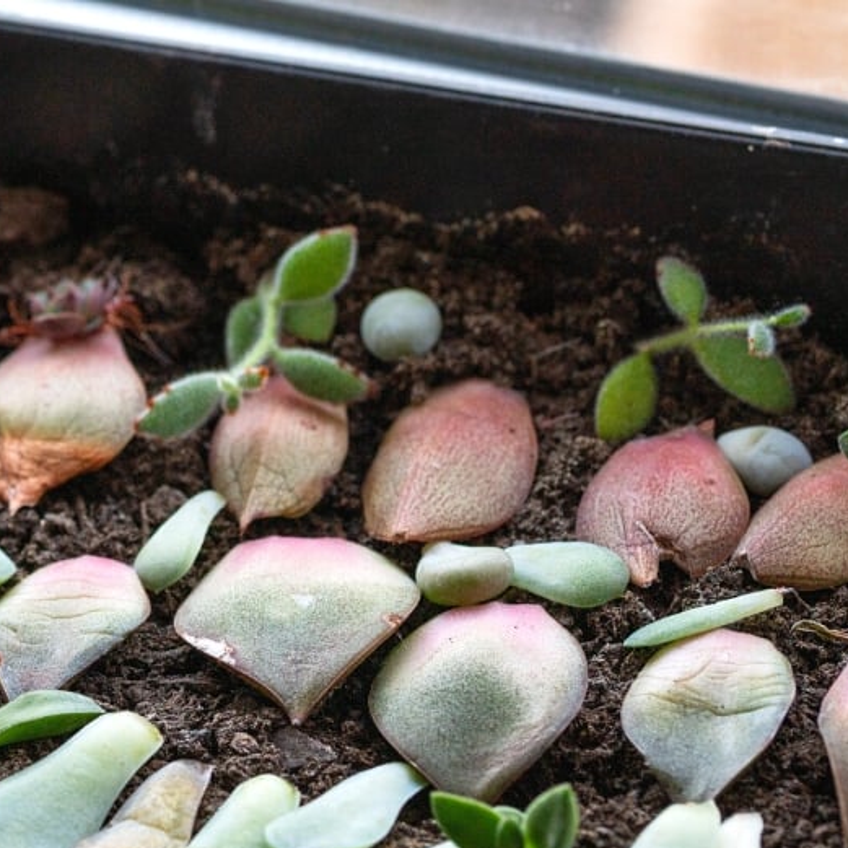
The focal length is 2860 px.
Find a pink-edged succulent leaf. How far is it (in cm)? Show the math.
Position in the image: (295, 614)
Edge pixels: (174, 632), (419, 596)
Size in the image = sqrt((419 - 174)^2 + (632 - 596)^2) = 248 px
Real size: about 2.9 cm
Depth = focal length * real size / size in the image = 2860 * 2.9 / 248 = 33.4 cm
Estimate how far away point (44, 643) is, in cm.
33.4
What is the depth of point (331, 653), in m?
0.328
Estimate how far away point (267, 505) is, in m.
0.350
